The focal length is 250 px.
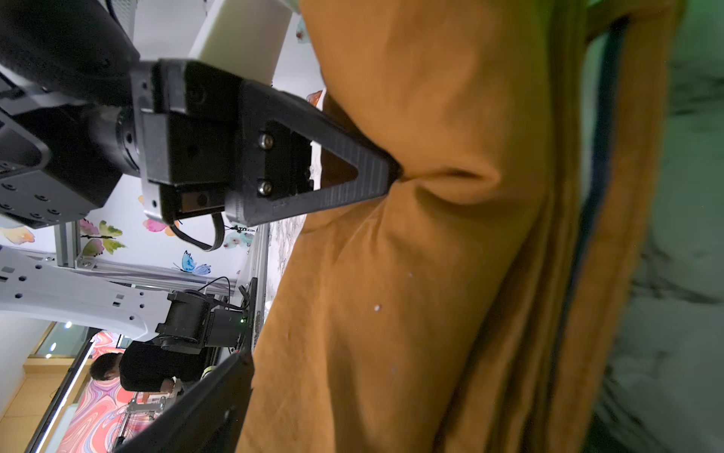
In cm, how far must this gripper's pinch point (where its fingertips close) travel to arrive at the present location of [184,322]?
46.2

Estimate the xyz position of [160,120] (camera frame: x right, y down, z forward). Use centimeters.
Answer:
(-7.9, -3.8, 9.9)

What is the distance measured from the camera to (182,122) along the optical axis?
0.102 m

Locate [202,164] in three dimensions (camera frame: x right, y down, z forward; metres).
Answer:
(-0.070, -0.025, 0.111)

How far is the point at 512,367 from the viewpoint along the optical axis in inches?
3.20

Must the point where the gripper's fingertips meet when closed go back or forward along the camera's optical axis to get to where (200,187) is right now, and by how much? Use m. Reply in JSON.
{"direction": "forward", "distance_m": 0.020}

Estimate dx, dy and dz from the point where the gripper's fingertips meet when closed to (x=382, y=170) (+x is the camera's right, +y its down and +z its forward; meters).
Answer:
(0.003, -0.072, 0.011)

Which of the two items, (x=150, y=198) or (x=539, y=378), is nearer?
(x=539, y=378)

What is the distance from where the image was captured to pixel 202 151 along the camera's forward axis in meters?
0.111

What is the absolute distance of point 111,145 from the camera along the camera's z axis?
153 millimetres

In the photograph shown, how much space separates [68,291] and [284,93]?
0.433 m

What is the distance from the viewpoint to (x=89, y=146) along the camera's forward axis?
15.8cm

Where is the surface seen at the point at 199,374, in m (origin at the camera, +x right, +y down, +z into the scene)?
(-1.321, 1.127, 2.052)

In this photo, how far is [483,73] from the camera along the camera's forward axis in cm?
6.2

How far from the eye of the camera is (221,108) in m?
0.109

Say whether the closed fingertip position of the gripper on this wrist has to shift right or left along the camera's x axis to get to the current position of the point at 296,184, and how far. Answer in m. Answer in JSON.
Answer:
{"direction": "left", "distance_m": 0.040}

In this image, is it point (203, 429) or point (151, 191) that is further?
point (151, 191)

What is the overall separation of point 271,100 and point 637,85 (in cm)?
12.3

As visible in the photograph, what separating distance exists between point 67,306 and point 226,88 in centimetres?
41.8

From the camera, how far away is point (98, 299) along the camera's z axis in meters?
0.351

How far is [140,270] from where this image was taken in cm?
70.9

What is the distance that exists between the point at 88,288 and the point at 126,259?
0.441 metres

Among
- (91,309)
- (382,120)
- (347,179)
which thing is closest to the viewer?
(382,120)

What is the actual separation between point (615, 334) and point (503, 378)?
33mm

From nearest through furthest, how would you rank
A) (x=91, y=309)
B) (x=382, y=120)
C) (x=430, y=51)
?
(x=430, y=51) < (x=382, y=120) < (x=91, y=309)

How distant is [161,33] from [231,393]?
0.611 m

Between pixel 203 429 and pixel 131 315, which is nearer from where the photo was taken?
pixel 203 429
